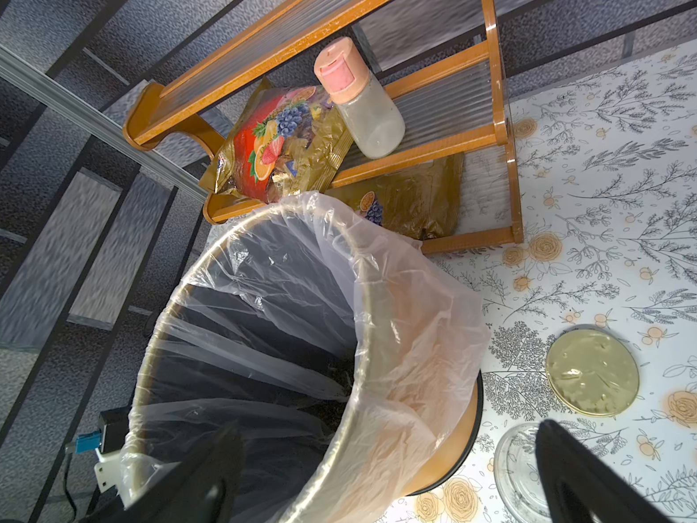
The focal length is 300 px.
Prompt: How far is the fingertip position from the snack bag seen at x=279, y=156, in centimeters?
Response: 38.6 cm, roughly.

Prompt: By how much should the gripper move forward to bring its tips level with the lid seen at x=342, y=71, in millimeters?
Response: Roughly 283 mm ahead of the tips.

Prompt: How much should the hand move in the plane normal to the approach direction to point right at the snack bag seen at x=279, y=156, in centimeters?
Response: To center the snack bag seen at x=279, y=156 on the tool axis, the gripper moves 14.6 cm left and 3.5 cm up.

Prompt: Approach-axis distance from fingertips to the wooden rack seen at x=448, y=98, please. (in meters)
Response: That'd be 0.352 m.

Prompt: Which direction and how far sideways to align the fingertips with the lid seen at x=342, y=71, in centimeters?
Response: 4.7 cm left or so.

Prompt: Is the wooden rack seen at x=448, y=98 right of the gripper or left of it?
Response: Going by the photo, right.

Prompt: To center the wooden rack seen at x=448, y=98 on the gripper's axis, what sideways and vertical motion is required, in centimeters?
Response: Move the gripper 7.3 cm right and 9.9 cm up.

